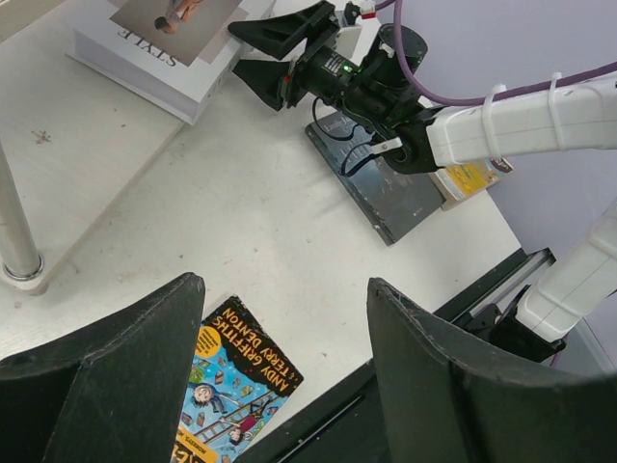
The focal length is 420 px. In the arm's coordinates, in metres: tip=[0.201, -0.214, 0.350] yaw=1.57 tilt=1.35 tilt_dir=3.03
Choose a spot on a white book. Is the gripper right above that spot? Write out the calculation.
White book: pixel (159, 43)
Where the gripper would land: (149, 378)
Offset right in the image ≈ -0.059 m, ignoring height (the point only appears right of the landing spot because of the viewpoint)
Offset up in the image ≈ 0.334 m
Image right, in the arm's axes = (cos(yaw), sin(yaw)) = (cos(1.57), sin(1.57)) = (0.001, 1.000)
Image up, in the arm's axes = (-sin(yaw), cos(yaw)) = (-1.000, 0.001)
Move = offset right · image right + offset up · image up = -0.059 · (0.001, 1.000) + 0.334 · (-1.000, 0.001) = (-0.334, -0.059) m
Target = tip + move = (0.201, -0.214) + (-0.334, -0.059) = (-0.133, -0.273) m
Length of the move = √((-0.334)² + (-0.059)²) = 0.339 m
Lined up (within 0.02 m)? 0.339 ≥ 0.02, so no
